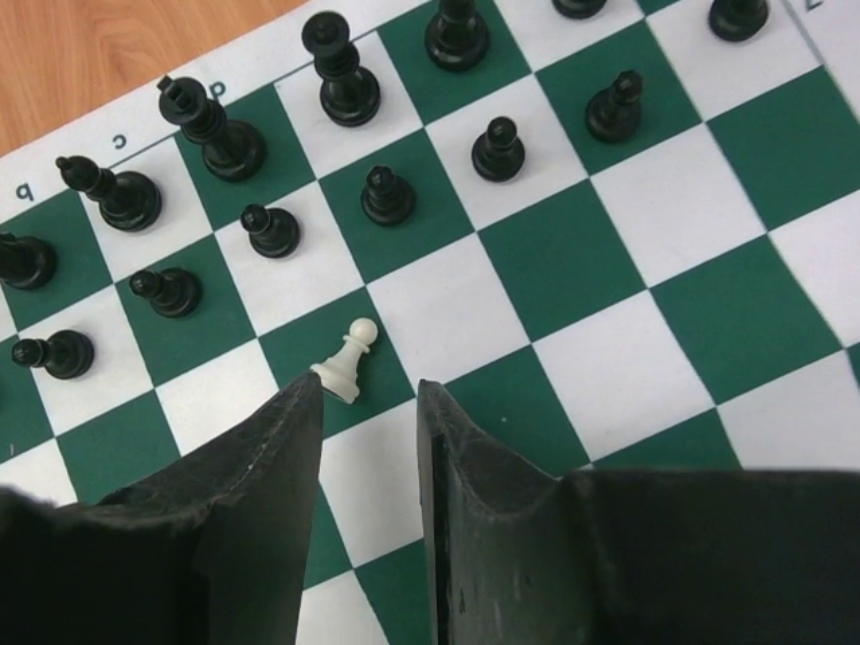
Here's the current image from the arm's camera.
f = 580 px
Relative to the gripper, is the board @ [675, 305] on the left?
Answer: no
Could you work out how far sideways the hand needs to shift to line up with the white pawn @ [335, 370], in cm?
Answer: About 1 cm left, I think.
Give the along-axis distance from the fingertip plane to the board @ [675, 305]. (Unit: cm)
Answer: 3 cm.
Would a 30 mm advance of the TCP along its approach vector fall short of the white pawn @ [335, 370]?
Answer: no
